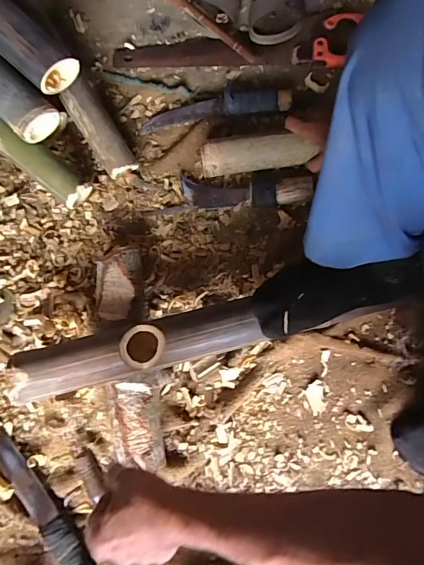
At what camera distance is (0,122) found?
63.2 cm

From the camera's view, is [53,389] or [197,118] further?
[197,118]

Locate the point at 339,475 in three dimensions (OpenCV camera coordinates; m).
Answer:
(0.193, 0.282, 0.633)

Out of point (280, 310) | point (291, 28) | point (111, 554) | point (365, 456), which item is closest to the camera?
point (111, 554)

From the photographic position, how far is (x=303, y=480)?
0.639 meters

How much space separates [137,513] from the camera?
41.8cm

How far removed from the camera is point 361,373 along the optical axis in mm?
653

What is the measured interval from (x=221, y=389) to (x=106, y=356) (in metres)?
0.195

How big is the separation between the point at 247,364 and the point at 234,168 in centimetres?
32.8

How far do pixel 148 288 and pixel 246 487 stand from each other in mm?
338

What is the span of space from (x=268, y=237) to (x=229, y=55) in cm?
36.8

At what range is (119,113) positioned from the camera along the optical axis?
2.459ft

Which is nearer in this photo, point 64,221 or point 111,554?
point 111,554

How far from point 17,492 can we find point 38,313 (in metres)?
0.258

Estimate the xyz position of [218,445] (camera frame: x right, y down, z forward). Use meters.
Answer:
(0.013, 0.241, 0.652)

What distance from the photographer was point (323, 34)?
0.719 metres

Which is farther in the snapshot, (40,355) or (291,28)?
(291,28)

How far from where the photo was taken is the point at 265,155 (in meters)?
0.656

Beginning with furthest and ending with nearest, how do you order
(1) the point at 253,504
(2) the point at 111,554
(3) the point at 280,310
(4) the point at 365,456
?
1. (4) the point at 365,456
2. (3) the point at 280,310
3. (2) the point at 111,554
4. (1) the point at 253,504

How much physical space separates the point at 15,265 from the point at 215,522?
54.3cm

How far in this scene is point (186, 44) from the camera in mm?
751

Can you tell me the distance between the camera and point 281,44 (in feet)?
2.349

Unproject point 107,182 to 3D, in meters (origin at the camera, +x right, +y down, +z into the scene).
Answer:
(-0.190, -0.185, 0.728)
